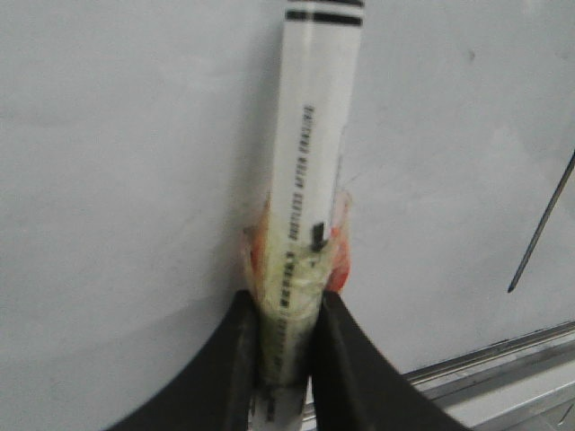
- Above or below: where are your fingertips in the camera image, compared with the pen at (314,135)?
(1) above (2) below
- (2)
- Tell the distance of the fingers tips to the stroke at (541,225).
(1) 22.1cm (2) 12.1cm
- (2)
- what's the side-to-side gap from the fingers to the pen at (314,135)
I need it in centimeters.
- 0.6cm to the right
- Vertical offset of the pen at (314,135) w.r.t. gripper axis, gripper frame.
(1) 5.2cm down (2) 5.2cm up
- (2)
